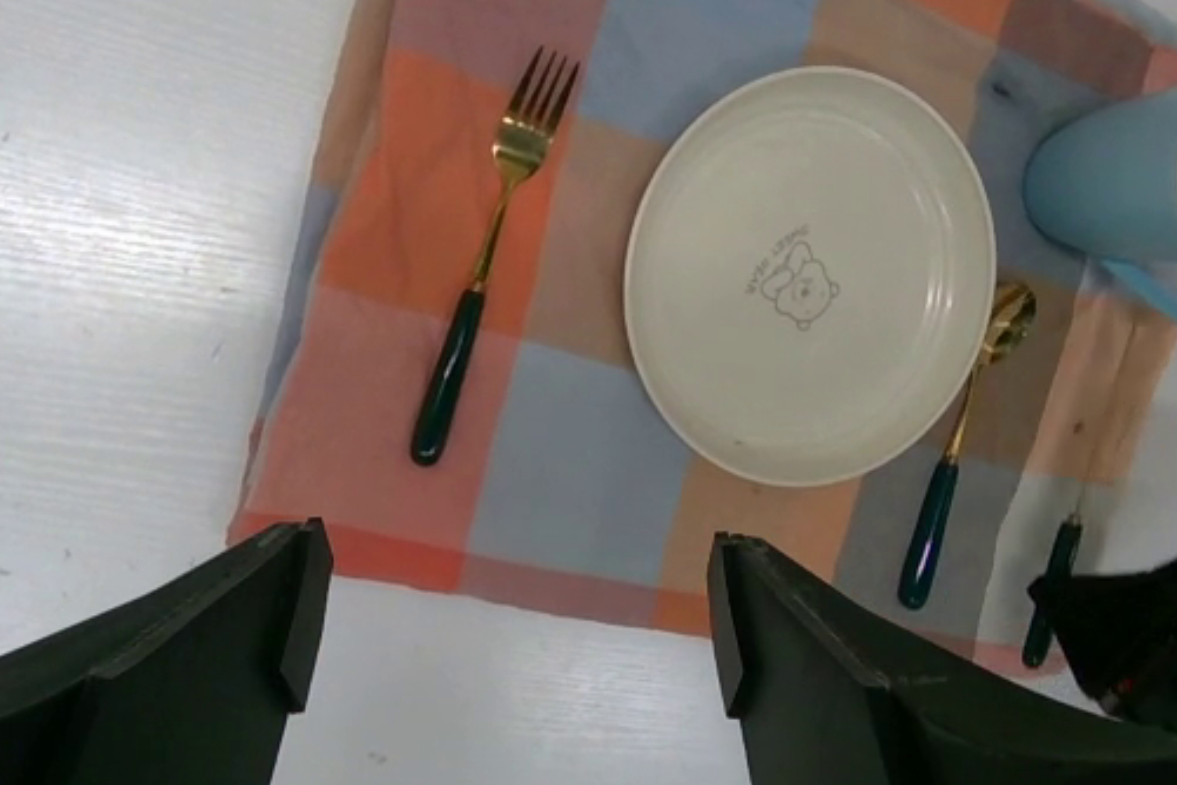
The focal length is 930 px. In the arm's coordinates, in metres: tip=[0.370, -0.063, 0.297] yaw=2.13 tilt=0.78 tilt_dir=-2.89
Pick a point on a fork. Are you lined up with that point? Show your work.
Fork: at (527, 128)
Spot straight below the gripper: (363, 395)
Gap right in the picture ~ 0.073 m
Gap up in the picture ~ 0.116 m
Picture right, in the arm's axes = (cos(yaw), sin(yaw)) = (cos(2.13), sin(2.13)) = (-0.531, 0.848)
Picture up, in the arm's axes = (-sin(yaw), cos(yaw)) = (-0.848, -0.531)
Move = gap right * picture right + gap up * picture up = 0.073 * (-0.531, 0.848) + 0.116 * (-0.848, -0.531) = (-0.137, 0.000) m
Target = tip + move = (0.370, -0.063) + (-0.137, 0.000) = (0.233, -0.063) m
Distance to move = sqrt((-0.137)**2 + 0.000**2) = 0.137 m
Lined up (within 0.02 m)? 0.137 >= 0.02, so no
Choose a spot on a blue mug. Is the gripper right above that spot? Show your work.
Blue mug: at (1105, 191)
Spot straight below the gripper: (363, 395)
Gap right in the picture ~ 0.343 m
Gap up in the picture ~ 0.094 m
Picture right, in the arm's axes = (cos(yaw), sin(yaw)) = (cos(2.13), sin(2.13)) = (-0.531, 0.848)
Picture up, in the arm's axes = (-sin(yaw), cos(yaw)) = (-0.848, -0.531)
Move = gap right * picture right + gap up * picture up = 0.343 * (-0.531, 0.848) + 0.094 * (-0.848, -0.531) = (-0.262, 0.241) m
Target = tip + move = (0.370, -0.063) + (-0.262, 0.241) = (0.108, 0.178) m
Distance to move = sqrt((-0.262)**2 + 0.241**2) = 0.356 m
Lined up (within 0.02 m)? 0.356 >= 0.02, so no
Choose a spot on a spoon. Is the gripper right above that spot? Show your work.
Spoon: at (1011, 316)
Spot straight below the gripper: (363, 395)
Gap right in the picture ~ 0.343 m
Gap up in the picture ~ 0.035 m
Picture right, in the arm's axes = (cos(yaw), sin(yaw)) = (cos(2.13), sin(2.13)) = (-0.531, 0.848)
Picture up, in the arm's axes = (-sin(yaw), cos(yaw)) = (-0.848, -0.531)
Move = gap right * picture right + gap up * picture up = 0.343 * (-0.531, 0.848) + 0.035 * (-0.848, -0.531) = (-0.212, 0.272) m
Target = tip + move = (0.370, -0.063) + (-0.212, 0.272) = (0.158, 0.209) m
Distance to move = sqrt((-0.212)**2 + 0.272**2) = 0.345 m
Lined up (within 0.02 m)? 0.345 >= 0.02, so no
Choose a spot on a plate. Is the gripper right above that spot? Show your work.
Plate: at (809, 276)
Spot straight below the gripper: (363, 395)
Gap right in the picture ~ 0.220 m
Gap up in the picture ~ 0.054 m
Picture right, in the arm's axes = (cos(yaw), sin(yaw)) = (cos(2.13), sin(2.13)) = (-0.531, 0.848)
Picture up, in the arm's axes = (-sin(yaw), cos(yaw)) = (-0.848, -0.531)
Move = gap right * picture right + gap up * picture up = 0.220 * (-0.531, 0.848) + 0.054 * (-0.848, -0.531) = (-0.163, 0.158) m
Target = tip + move = (0.370, -0.063) + (-0.163, 0.158) = (0.207, 0.095) m
Distance to move = sqrt((-0.163)**2 + 0.158**2) = 0.227 m
Lined up (within 0.02 m)? 0.227 >= 0.02, so no
